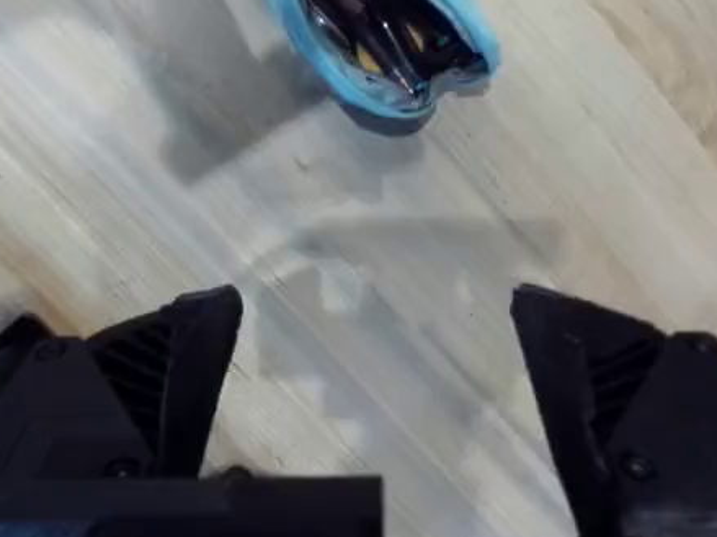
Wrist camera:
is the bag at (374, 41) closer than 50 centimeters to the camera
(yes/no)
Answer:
Yes
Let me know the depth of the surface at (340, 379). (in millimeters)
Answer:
413 millimeters
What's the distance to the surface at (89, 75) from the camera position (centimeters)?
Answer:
38.4 centimeters
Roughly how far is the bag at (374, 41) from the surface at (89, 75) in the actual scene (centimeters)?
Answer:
18.6 centimeters
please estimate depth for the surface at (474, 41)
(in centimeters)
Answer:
31.7 centimeters
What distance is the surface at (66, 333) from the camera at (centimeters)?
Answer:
40.5 centimeters
